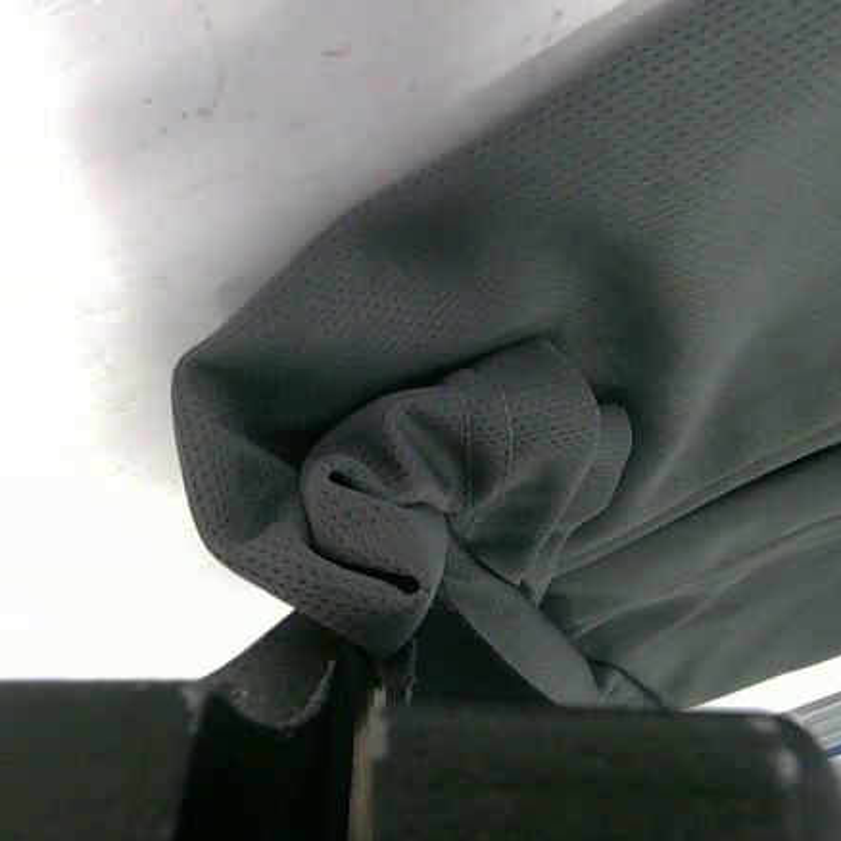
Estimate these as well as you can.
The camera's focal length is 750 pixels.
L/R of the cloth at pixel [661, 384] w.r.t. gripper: right
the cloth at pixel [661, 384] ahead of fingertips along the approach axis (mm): 11
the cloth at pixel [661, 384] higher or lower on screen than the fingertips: higher
